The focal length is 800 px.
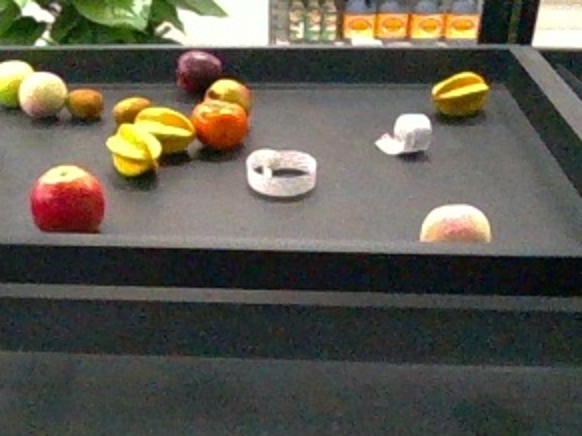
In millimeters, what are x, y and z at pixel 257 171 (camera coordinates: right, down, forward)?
(-52, -69, 1181)

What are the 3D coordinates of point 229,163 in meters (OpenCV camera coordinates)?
(-0.098, -0.085, 1.241)

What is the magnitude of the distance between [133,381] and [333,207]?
1.435 feet

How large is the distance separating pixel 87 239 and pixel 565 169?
0.732m

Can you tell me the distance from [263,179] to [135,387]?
1.483 feet

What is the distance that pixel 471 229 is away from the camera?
3.277 ft

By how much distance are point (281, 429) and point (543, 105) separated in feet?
2.752

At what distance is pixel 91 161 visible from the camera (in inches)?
48.60

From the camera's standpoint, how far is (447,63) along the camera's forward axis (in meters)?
1.561

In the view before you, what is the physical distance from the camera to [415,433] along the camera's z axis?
0.752 meters

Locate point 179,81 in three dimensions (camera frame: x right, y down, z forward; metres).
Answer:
(-0.211, -0.256, 1.489)

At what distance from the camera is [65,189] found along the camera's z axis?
1.010 m

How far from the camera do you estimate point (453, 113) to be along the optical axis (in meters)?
1.425

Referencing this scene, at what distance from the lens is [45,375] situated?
0.798 m

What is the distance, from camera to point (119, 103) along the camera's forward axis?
1.454 metres

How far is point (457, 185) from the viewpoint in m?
1.201

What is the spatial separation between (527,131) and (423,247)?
0.549 m
